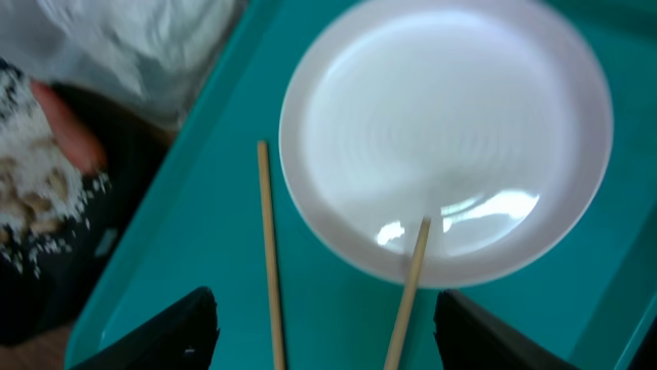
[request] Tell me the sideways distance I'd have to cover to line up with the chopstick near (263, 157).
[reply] Left 4.6 cm
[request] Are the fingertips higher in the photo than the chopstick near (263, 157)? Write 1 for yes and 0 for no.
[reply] 0
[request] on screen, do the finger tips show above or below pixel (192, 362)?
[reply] Above
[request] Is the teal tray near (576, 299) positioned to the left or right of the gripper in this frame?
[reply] Right
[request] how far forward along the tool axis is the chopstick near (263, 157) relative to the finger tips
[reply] 15.4 cm
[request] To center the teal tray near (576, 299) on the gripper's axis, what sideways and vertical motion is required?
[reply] Right 13.8 cm; down 6.2 cm
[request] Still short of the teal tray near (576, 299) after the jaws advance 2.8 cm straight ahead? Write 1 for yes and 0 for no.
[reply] 1
